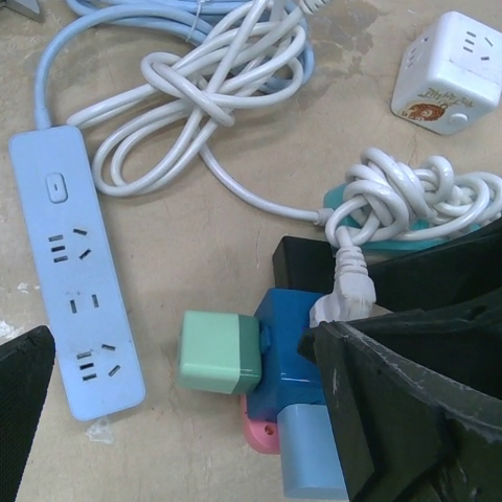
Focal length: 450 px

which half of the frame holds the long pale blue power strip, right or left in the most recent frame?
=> left
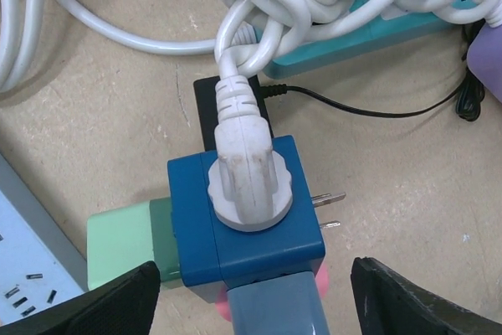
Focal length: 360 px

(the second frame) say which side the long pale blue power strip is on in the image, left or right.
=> right
